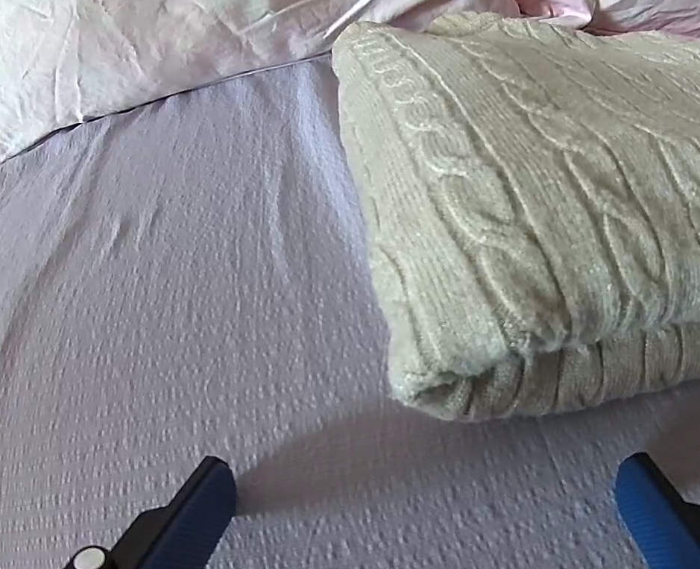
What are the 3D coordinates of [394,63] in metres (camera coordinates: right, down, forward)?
(0.013, -0.080, 0.153)

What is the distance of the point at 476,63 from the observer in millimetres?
145

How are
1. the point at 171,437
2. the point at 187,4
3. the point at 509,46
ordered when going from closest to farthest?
the point at 171,437 → the point at 509,46 → the point at 187,4

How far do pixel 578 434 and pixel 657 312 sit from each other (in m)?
0.040

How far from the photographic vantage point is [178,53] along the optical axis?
10.98 inches

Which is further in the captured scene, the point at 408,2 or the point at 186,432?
the point at 408,2

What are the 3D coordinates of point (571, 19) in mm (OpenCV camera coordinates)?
(167, -226, 301)

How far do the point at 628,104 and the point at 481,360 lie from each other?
0.109 metres

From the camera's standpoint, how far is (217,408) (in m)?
0.129

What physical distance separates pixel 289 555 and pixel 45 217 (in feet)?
0.731

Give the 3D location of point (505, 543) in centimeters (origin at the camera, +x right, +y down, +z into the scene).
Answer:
(3.5, 6.1, 9.1)

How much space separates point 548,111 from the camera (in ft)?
0.384

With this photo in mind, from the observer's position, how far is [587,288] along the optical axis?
8.5cm

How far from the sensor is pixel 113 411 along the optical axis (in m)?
0.133

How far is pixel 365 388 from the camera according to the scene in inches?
4.96

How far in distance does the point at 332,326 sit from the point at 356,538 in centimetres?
6.5

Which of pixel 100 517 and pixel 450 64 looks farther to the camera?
pixel 450 64

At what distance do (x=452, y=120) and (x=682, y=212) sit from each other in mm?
65

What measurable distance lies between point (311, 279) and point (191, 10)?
0.234 metres

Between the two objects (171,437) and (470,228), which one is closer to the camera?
(470,228)

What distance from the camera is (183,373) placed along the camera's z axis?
13.8cm

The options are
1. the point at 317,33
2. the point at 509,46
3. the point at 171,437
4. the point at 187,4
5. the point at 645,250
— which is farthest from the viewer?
the point at 317,33

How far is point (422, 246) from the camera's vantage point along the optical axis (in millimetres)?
97
